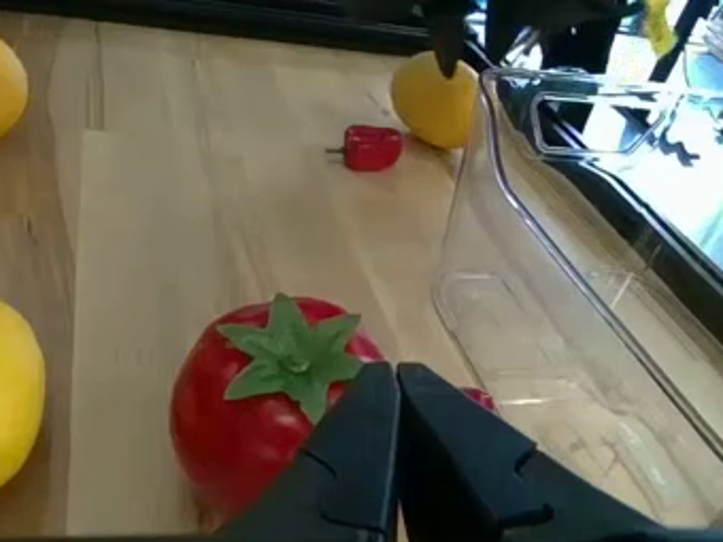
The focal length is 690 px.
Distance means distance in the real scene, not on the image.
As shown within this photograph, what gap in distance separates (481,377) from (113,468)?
157 mm

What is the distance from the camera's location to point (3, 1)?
1.608 feet

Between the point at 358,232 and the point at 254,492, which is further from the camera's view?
the point at 358,232

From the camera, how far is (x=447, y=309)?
0.338 m

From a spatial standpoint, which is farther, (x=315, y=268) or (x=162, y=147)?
(x=162, y=147)

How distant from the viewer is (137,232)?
32.8cm

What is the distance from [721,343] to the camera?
366mm

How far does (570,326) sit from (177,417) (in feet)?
0.716

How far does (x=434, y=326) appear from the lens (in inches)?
12.85

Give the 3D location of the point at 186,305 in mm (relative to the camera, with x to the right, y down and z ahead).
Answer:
(-76, 15, 296)

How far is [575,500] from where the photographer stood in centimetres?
6.4

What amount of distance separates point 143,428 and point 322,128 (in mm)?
274

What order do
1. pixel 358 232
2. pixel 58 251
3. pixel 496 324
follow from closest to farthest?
1. pixel 58 251
2. pixel 496 324
3. pixel 358 232

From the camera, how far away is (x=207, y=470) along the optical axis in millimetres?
195

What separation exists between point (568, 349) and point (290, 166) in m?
0.190

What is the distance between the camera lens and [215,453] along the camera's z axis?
191 mm

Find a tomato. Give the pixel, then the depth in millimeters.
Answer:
(264, 396), 189 millimeters

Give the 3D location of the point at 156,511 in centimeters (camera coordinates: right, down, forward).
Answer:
(-6.5, 7.6, 21.7)
